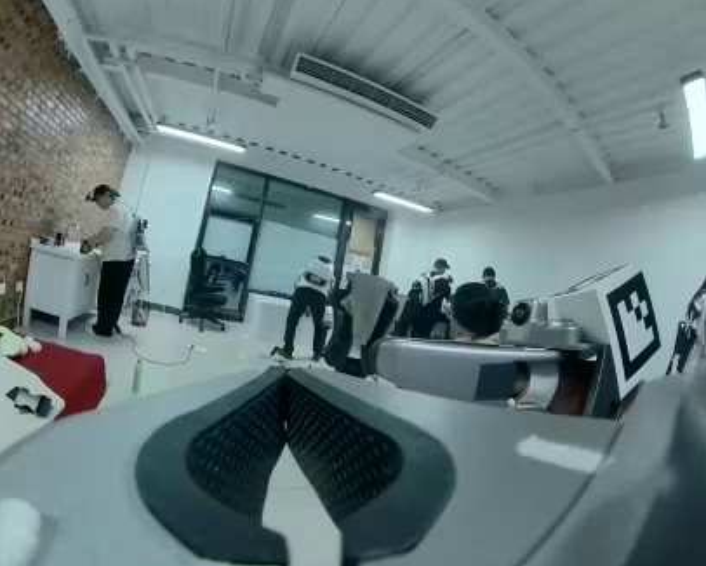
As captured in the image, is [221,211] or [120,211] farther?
[221,211]

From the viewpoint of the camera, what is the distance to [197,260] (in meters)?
3.207

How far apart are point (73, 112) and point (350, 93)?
243.5 cm

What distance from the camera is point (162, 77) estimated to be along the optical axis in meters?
1.557

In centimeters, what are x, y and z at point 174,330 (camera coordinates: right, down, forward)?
(-202.3, 62.5, 262.2)

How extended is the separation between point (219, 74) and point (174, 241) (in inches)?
92.44

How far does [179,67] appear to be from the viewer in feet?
5.227

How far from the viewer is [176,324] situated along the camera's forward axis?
2786 mm

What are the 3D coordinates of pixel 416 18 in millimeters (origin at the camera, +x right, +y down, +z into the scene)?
(543, -1667, 1255)

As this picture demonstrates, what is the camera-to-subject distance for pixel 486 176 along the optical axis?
11.518ft

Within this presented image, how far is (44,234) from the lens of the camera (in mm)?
1240

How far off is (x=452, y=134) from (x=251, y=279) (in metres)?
3.377

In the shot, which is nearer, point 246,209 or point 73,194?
point 73,194

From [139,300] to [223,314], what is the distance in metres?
1.340

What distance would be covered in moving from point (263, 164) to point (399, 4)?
120.15 inches

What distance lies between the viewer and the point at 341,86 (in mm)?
1666

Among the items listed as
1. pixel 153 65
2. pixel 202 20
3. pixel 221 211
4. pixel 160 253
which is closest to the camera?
pixel 202 20

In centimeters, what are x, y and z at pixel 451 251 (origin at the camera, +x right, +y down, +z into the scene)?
(164.9, -48.8, 447.1)

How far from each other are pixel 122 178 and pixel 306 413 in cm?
418.0

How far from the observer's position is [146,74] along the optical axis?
5.174ft

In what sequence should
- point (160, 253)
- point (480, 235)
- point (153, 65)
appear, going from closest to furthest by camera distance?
point (153, 65) → point (160, 253) → point (480, 235)

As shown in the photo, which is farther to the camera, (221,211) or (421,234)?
(421,234)

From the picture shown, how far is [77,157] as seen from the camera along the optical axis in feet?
4.615
